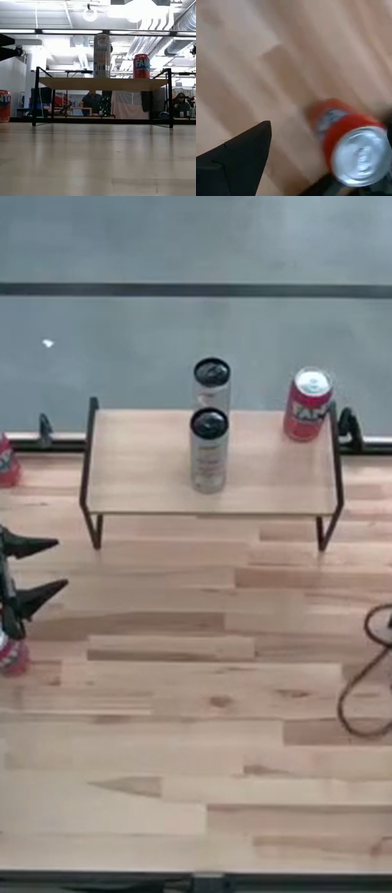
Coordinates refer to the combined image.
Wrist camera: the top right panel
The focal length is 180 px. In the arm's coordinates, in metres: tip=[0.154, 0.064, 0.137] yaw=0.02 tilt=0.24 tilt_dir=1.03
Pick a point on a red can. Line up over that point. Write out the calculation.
Red can: pixel (352, 142)
Where the gripper would land: (310, 94)
Error right in the picture ≈ 0.023 m
Error up in the picture ≈ -0.022 m
Picture right, in the arm's axes = (cos(yaw), sin(yaw)) = (cos(0.02), sin(0.02)) = (1.000, 0.020)
Picture up, in the arm's axes = (-sin(yaw), cos(yaw)) = (-0.020, 1.000)
Move = error right * picture right + error up * picture up = 0.023 * (1.000, 0.020) + (-0.022) * (-0.020, 1.000) = (0.023, -0.022) m
Goal = tip + move = (0.154, 0.064) + (0.023, -0.022) = (0.177, 0.042) m
Length of the move = sqrt(0.023^2 + (-0.022)^2) = 0.032 m
Lined up already (within 0.02 m)? 0.032 >= 0.02, so no
